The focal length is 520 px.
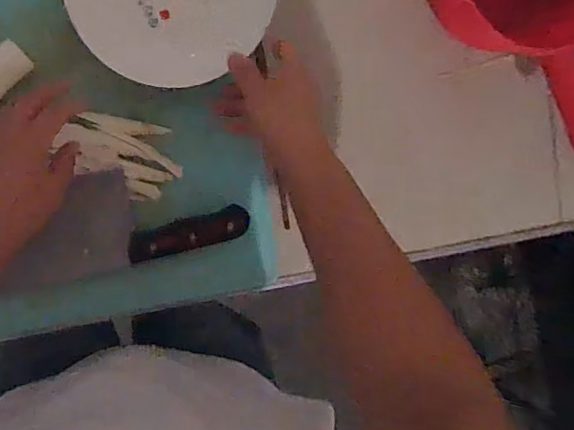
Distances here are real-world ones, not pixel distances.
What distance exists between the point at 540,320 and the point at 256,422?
1163 mm

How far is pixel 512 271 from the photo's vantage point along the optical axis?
4.842 ft

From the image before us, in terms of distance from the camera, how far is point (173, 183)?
49.7 cm

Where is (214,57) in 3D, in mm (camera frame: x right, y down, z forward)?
(-73, -156, 492)

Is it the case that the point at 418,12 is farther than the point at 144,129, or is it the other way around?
the point at 418,12

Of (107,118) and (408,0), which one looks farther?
(408,0)

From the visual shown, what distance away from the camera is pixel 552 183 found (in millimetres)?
659

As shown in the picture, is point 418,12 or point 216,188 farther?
point 418,12

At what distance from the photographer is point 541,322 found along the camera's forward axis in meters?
1.467

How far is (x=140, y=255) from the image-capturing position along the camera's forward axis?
0.491 meters

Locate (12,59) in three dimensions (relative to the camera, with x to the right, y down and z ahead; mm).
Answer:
(-249, -141, 418)

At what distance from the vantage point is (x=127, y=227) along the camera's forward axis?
0.490 m

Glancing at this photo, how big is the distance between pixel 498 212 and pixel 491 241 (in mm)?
47

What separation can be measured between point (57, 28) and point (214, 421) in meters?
0.384

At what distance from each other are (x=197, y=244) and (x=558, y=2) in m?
0.459

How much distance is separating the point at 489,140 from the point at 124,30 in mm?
439

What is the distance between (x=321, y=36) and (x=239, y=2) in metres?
0.096

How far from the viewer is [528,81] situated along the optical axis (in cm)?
61.8

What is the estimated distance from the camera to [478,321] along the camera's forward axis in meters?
1.558

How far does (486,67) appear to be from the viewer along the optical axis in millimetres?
602

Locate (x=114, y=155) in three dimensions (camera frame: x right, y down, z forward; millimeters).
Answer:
(-169, -58, 476)
